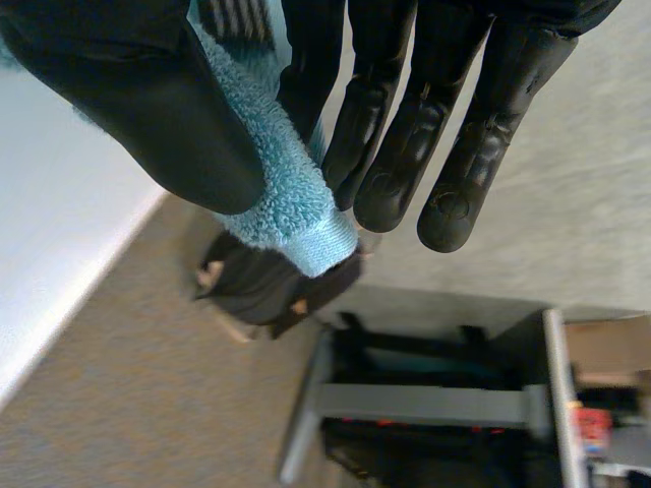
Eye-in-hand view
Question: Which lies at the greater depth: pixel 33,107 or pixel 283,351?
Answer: Pixel 283,351.

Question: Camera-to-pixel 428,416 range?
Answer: 126 centimetres.

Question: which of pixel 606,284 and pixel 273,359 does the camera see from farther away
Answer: Pixel 273,359.

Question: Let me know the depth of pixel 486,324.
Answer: 128 centimetres.

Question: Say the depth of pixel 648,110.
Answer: 68 centimetres.

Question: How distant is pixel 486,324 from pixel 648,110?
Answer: 78 centimetres.

